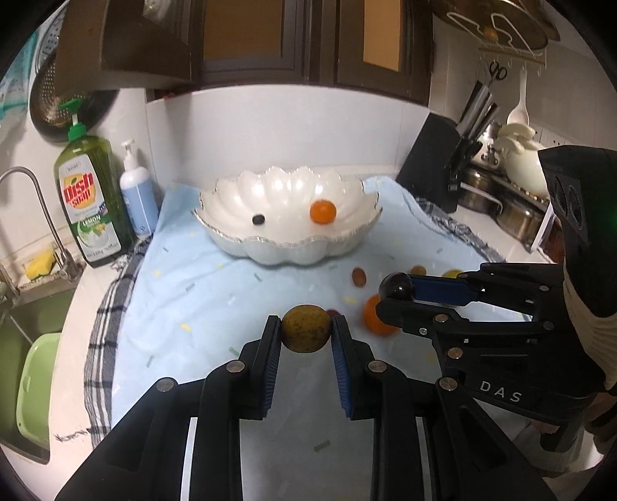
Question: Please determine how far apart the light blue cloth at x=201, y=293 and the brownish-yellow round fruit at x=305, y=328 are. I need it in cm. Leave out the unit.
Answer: 20.7

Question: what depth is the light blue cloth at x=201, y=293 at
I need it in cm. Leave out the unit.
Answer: 27.2

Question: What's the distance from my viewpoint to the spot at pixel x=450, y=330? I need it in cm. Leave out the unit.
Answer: 9.7

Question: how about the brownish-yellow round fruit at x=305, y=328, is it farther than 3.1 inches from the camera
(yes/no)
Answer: Yes

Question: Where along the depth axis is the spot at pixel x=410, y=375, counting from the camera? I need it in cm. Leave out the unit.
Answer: 19.6

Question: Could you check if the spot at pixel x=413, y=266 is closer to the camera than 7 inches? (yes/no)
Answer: No

